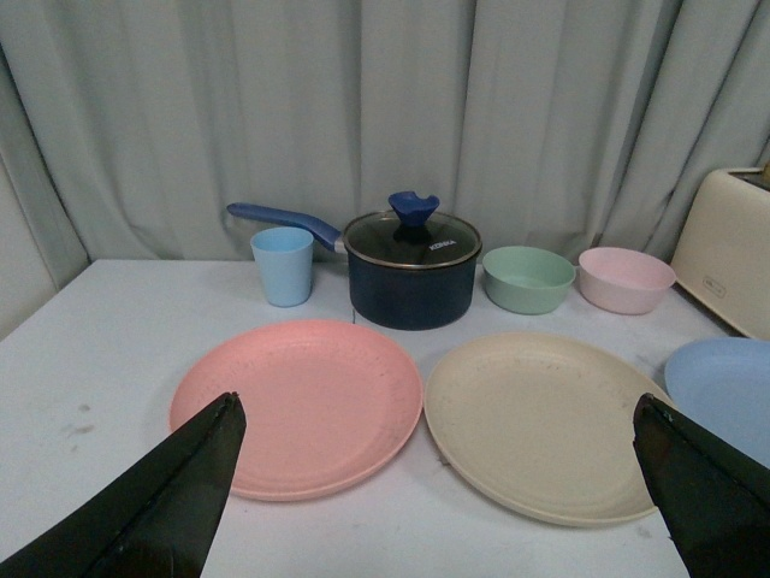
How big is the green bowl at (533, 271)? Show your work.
Real size ≈ 11.0 cm
Opposite edges: (485, 279), (573, 279)
Apparent size = 573 - 485 = 88 px
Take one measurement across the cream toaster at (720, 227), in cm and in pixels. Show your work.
Real size ≈ 18.8 cm
Opposite edges: (720, 170), (720, 317)
Apparent size = 317 - 170 = 147 px
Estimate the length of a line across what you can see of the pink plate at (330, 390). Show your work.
Real size ≈ 21.8 cm
Opposite edges: (171, 410), (420, 410)
Apparent size = 420 - 171 = 249 px
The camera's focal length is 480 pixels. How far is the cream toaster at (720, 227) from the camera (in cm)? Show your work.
Distance from the camera = focal length * real size / apparent size = 480 * 18.8 / 147 = 61.4 cm
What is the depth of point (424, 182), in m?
0.634
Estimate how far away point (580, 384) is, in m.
0.484
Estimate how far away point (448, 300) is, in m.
0.566
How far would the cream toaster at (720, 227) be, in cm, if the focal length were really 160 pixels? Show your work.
Distance from the camera = focal length * real size / apparent size = 160 * 18.8 / 147 = 20.5 cm
